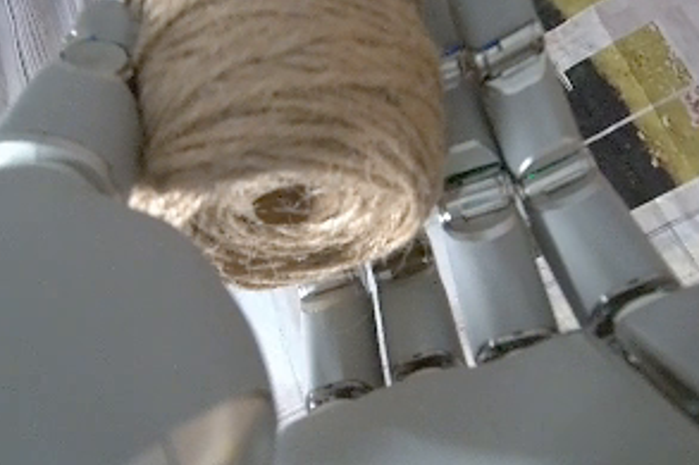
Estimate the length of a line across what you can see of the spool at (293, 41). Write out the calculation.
Actual size: about 5.3 cm
Edges: (132, 49), (428, 36)
Apparent size = sqrt((428 - 132)^2 + (49 - 36)^2) = 296 px
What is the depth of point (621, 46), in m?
0.529
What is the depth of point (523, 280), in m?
0.106
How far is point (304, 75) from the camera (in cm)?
8.4
